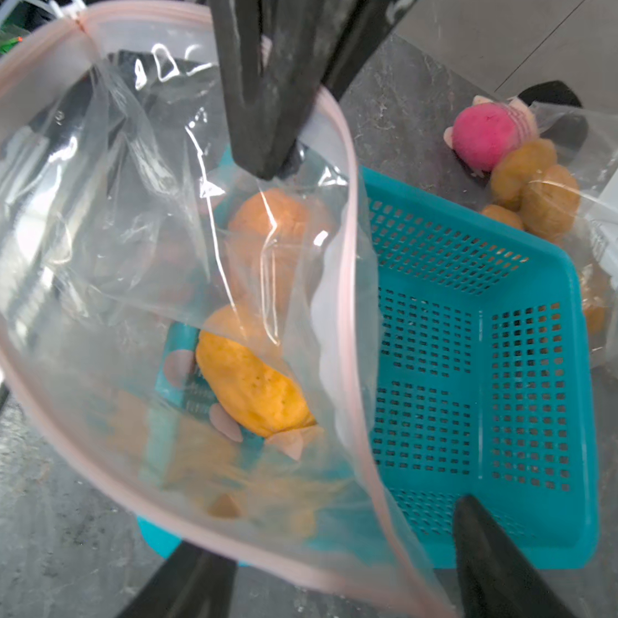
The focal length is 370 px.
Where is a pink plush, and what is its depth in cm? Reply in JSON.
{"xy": [491, 128], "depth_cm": 44.9}
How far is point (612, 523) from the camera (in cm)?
45.3
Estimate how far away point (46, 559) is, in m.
0.249
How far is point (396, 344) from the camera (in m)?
0.389
